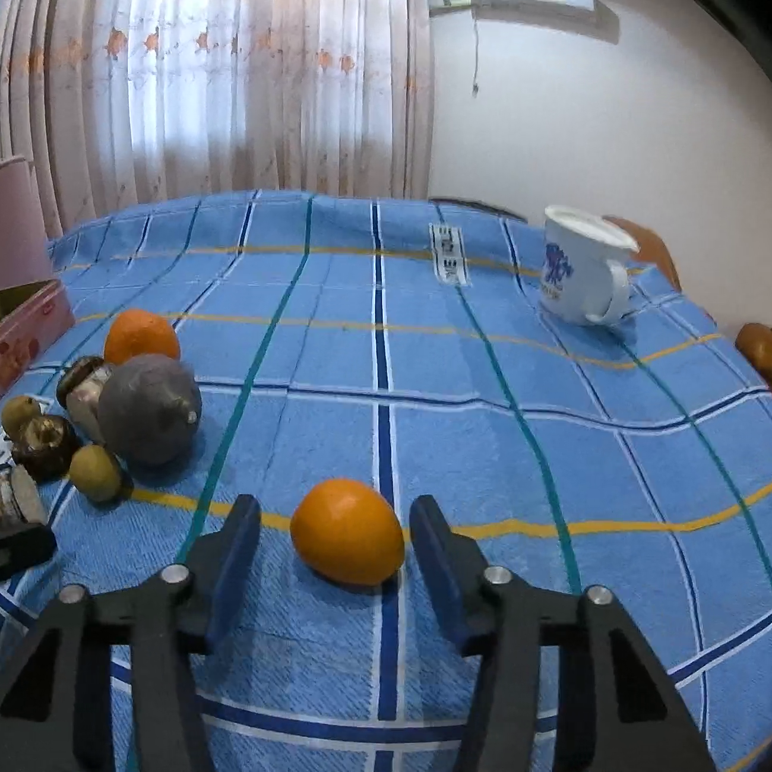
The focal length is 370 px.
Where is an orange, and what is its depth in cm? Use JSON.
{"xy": [346, 534], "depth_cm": 10.8}
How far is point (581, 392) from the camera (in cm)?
20.4
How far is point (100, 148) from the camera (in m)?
0.741
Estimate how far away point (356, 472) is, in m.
0.158
